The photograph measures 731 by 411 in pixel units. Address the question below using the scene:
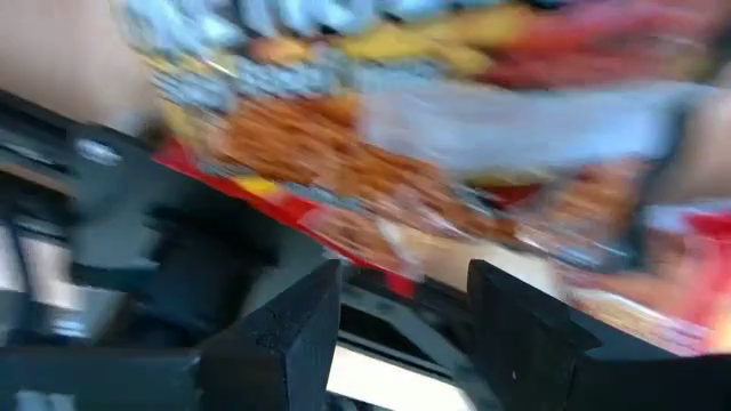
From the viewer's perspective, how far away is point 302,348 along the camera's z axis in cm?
6.7

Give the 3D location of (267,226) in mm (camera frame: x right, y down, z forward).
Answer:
(-44, 8, 161)

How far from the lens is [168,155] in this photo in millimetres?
141

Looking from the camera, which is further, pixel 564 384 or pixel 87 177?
pixel 87 177

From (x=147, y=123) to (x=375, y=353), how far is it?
0.570 feet

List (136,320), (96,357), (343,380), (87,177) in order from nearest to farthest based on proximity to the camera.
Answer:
(96,357) < (136,320) < (87,177) < (343,380)

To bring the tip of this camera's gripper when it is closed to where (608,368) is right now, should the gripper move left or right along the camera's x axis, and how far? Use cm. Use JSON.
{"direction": "right", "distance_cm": 2.4}

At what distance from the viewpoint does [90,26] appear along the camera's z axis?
0.128m

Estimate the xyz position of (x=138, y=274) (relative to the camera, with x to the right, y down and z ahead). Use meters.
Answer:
(-0.099, 0.028, 0.158)

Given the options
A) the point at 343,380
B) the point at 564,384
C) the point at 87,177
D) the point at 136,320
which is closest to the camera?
the point at 564,384

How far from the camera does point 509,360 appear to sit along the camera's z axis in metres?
0.079

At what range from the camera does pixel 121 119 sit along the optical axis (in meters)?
0.153

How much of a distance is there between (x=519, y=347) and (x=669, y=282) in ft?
0.353

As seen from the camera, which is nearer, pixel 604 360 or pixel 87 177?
pixel 604 360

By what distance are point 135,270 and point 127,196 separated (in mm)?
33

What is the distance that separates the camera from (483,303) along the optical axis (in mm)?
93

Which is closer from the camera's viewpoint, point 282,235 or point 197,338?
point 197,338

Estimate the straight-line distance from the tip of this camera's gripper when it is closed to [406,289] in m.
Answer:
0.079

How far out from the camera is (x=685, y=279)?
13.8cm

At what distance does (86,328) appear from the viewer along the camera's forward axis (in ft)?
0.881

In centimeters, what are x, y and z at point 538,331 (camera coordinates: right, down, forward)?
(3.2, 2.3, 6.8)

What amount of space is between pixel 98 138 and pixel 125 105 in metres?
0.018

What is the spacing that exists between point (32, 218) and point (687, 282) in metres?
0.281

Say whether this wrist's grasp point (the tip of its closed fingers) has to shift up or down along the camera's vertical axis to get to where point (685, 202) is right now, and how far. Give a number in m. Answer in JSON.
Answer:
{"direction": "up", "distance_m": 0.022}

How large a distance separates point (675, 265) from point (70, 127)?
0.805 ft

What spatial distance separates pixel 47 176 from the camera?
0.509 feet

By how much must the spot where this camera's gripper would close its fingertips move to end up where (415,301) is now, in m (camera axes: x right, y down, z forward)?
(0.013, 0.027, 0.076)
